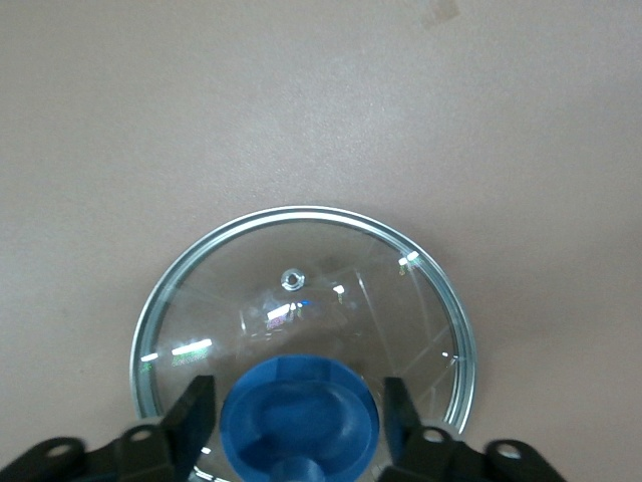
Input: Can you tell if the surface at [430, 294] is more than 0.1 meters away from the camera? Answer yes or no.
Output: Yes.
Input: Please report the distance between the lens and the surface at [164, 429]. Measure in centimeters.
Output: Roughly 11.6 centimeters.
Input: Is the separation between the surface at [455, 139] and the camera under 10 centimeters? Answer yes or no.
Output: No.
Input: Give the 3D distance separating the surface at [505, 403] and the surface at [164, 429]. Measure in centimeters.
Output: Just about 17.2 centimeters.
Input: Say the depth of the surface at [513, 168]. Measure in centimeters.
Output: Its depth is about 19.3 centimeters.
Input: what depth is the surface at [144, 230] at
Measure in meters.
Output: Approximately 0.193 meters.
